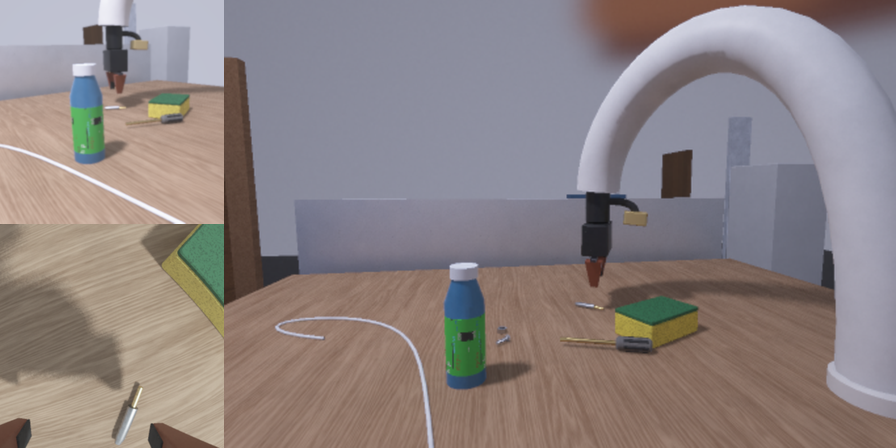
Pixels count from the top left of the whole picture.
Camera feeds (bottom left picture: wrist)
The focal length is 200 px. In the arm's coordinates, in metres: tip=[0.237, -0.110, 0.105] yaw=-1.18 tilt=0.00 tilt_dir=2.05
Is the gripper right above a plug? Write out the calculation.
Plug: pixel (127, 418)
Going straight down, the gripper lands at: (91, 404)
Offset right in the picture ~ 0.029 m
Offset up in the picture ~ -0.009 m
Picture right, in the arm's axes = (cos(yaw), sin(yaw)) = (cos(-1.18), sin(-1.18)) = (0.381, -0.925)
Picture up, in the arm's axes = (-sin(yaw), cos(yaw)) = (0.925, 0.381)
Move = offset right * picture right + offset up * picture up = 0.029 * (0.381, -0.925) + (-0.009) * (0.925, 0.381) = (0.003, -0.030) m
Target = tip + move = (0.237, -0.110) + (0.003, -0.030) = (0.240, -0.140) m
Distance to move = sqrt(0.003**2 + (-0.030)**2) = 0.030 m
Lined up (within 0.02 m)? 0.030 >= 0.02, so no
